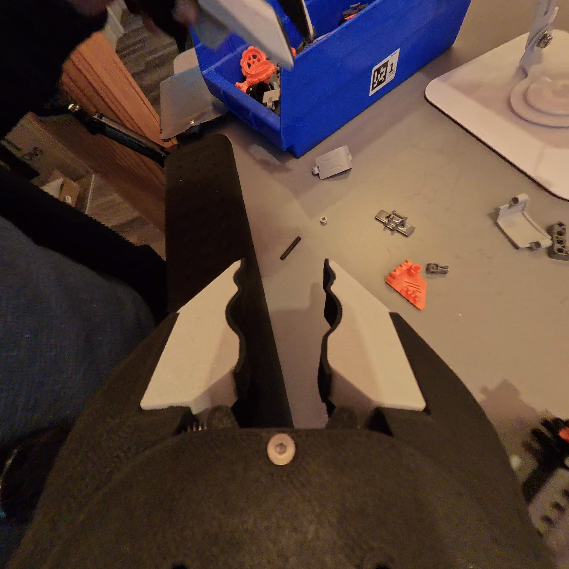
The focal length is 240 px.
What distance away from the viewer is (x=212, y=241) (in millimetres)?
257

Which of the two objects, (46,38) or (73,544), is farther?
(46,38)

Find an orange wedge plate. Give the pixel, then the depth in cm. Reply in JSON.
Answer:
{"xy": [408, 288], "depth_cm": 20.5}

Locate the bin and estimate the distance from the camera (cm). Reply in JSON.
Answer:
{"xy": [335, 80], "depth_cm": 25.0}

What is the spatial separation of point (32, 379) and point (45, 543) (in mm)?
161

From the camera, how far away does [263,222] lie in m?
0.28

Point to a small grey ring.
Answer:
(323, 220)

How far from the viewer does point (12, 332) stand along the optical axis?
150mm

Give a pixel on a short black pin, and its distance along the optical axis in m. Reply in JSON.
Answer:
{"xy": [290, 248], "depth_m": 0.250}

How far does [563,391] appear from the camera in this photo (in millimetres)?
160

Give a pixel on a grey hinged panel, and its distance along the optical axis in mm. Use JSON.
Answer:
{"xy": [520, 226], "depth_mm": 207}

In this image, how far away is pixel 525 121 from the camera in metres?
0.24

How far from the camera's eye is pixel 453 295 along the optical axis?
0.20m

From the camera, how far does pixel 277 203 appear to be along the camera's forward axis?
0.28m

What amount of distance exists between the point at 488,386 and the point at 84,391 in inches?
11.45

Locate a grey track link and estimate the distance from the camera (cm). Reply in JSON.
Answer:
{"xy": [394, 223], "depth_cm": 23.5}

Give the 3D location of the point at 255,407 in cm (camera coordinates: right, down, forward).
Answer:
(-2.2, 9.5, 18.4)

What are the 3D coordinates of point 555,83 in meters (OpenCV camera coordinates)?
(0.277, -0.206, 0.244)

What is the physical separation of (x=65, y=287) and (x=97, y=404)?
0.635ft

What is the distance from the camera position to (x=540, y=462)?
0.15 meters

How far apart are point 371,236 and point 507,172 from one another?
14.3cm

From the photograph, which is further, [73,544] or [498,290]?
[498,290]

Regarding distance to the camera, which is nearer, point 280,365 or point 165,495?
point 165,495
